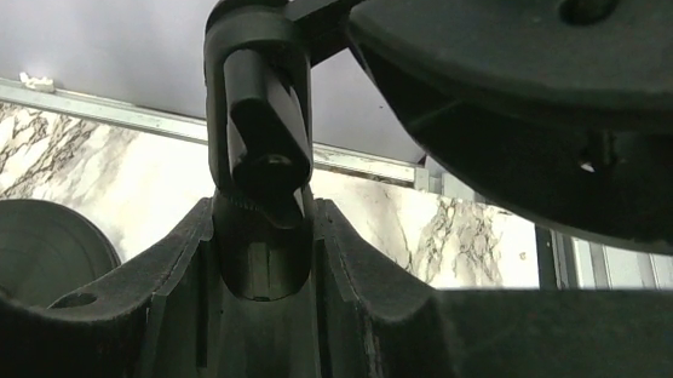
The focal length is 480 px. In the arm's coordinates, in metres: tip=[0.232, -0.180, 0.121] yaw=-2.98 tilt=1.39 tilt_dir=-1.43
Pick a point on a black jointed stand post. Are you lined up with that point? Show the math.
Black jointed stand post: at (262, 135)
Where the gripper would land if lowered vertically: (269, 212)
Error right in the picture ≈ -0.005 m
Error up in the picture ≈ -0.011 m (measured parallel to the ground, though from here the point appears above the landing spot)
Picture right, in the arm's axes = (cos(yaw), sin(yaw)) = (cos(-2.98), sin(-2.98)) = (-0.987, -0.161)
Picture up, in the arm's axes = (-sin(yaw), cos(yaw)) = (0.161, -0.987)
Move = error right × picture right + error up × picture up = -0.005 × (-0.987, -0.161) + (-0.011) × (0.161, -0.987) = (0.003, 0.012) m
Target = tip + move = (0.232, -0.180) + (0.003, 0.012) = (0.235, -0.168) m
Length of the move = √(0.003² + 0.012²) = 0.012 m
Lined up (within 0.02 m)? 0.012 < 0.02, so yes
